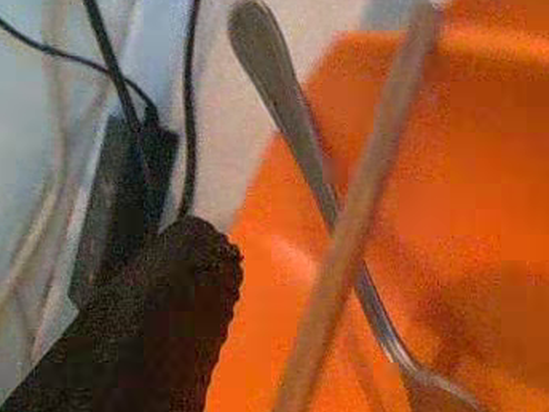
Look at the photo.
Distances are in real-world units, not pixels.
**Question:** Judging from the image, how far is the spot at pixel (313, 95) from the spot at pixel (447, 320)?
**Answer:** 80 millimeters

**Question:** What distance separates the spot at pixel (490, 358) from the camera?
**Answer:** 184 millimeters

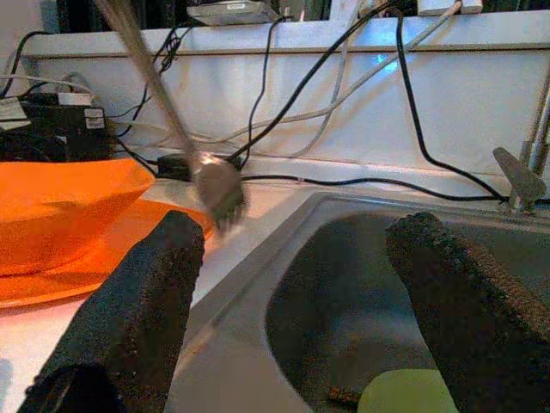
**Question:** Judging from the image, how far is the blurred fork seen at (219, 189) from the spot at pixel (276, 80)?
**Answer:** 396 millimeters

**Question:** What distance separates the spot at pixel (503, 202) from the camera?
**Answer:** 458 millimeters

